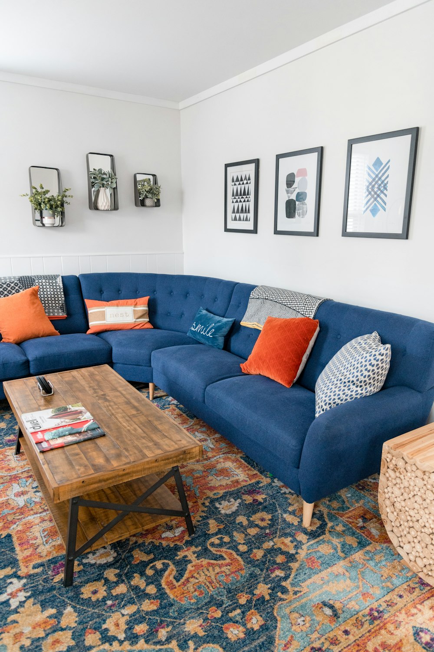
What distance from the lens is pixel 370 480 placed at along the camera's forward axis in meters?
2.41

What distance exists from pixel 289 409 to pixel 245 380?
0.44 metres

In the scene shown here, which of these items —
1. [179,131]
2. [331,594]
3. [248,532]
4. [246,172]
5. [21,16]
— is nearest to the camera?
[331,594]

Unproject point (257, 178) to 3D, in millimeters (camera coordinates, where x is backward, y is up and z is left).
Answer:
(-3523, 1173, -320)

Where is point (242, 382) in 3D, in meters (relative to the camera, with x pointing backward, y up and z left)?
(-2.57, -0.33, -0.15)

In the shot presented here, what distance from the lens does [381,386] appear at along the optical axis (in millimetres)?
2164

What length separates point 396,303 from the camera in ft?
8.52

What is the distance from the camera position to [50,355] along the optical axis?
315 cm

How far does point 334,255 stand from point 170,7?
5.69 feet

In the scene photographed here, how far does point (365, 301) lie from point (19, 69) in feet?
10.4

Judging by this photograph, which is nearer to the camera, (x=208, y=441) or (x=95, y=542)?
(x=95, y=542)

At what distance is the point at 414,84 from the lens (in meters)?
2.35

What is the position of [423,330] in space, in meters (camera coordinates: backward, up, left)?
(-2.18, -0.02, -1.02)

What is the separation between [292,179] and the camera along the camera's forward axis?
10.5ft

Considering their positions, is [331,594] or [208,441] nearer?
[331,594]

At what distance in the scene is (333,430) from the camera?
1867mm

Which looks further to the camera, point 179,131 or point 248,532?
point 179,131

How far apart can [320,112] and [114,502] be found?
264 cm

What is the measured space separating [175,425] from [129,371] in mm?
1437

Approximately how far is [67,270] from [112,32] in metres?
2.00

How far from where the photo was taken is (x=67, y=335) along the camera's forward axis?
3576mm

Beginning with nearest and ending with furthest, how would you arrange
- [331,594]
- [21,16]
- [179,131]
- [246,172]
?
[331,594], [21,16], [246,172], [179,131]

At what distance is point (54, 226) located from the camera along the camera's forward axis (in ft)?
12.5
